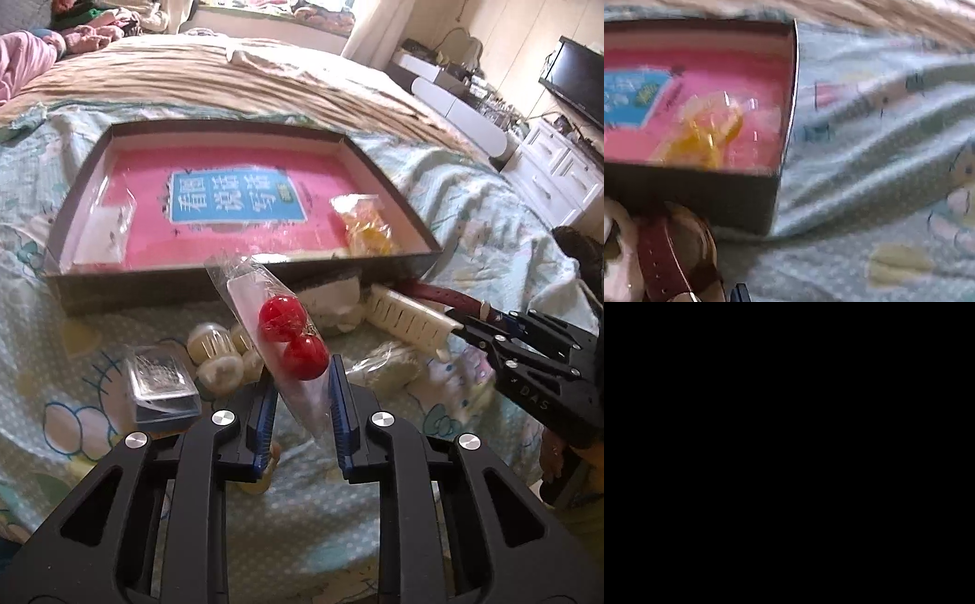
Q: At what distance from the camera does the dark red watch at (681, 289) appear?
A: I'd estimate 9.8cm.
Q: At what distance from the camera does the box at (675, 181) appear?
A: I'd estimate 14.6cm.
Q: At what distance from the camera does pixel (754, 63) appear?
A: I'd estimate 31.2cm.
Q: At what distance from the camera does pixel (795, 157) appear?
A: I'd estimate 21.9cm.
